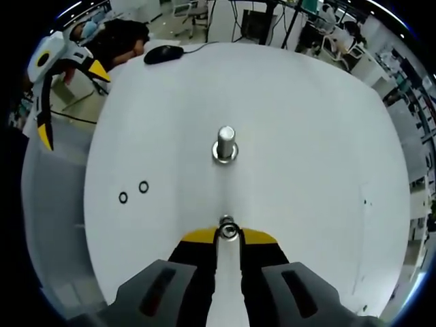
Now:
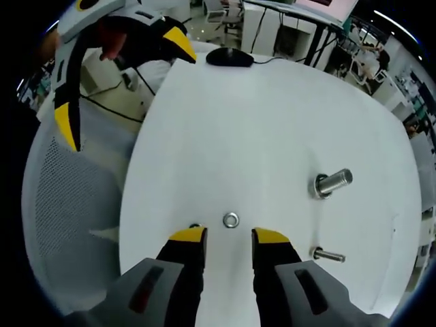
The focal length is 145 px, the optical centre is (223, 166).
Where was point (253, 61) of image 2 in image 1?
[183, 52]
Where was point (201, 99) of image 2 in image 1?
[134, 97]
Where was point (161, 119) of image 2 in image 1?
[107, 119]
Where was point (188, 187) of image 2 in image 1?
[120, 165]
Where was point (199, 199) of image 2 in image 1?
[126, 172]
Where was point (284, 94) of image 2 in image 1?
[206, 74]
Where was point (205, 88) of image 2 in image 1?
[139, 87]
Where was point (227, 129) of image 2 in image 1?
[148, 116]
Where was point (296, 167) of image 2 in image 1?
[203, 136]
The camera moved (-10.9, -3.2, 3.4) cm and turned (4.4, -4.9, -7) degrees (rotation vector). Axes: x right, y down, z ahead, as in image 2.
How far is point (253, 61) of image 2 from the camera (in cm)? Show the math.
Match in image 1: (183, 52)
Lens distortion: too large to triangulate
Estimated depth ~ 27.1 cm
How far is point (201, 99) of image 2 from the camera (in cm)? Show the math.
Match in image 1: (134, 97)
Lens distortion: too large to triangulate
Estimated depth ~ 22.9 cm
